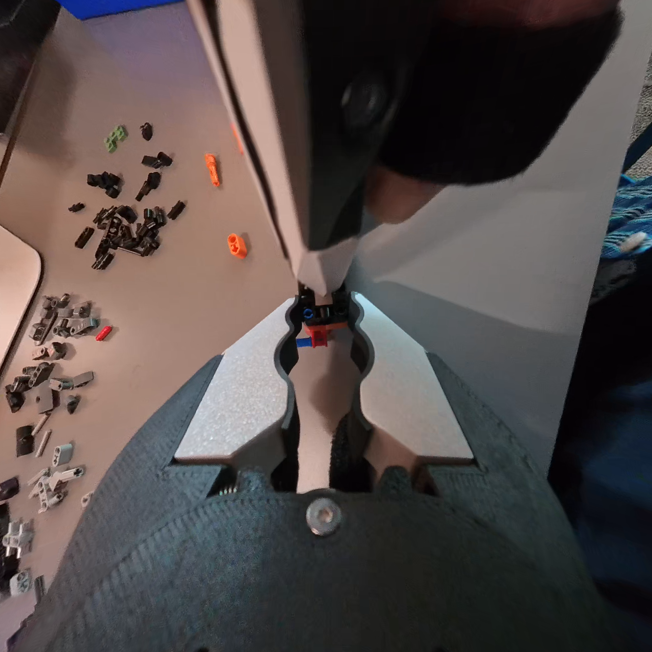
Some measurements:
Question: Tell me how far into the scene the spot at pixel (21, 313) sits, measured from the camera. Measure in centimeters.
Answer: ~27.1cm.

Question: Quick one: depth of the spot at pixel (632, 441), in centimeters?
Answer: ~9.6cm.

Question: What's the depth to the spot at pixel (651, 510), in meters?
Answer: ~0.085m.

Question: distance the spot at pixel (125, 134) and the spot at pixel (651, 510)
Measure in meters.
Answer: ~0.409m.

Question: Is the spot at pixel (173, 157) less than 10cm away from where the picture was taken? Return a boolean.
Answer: False

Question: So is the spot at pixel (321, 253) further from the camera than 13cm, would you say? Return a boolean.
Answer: False

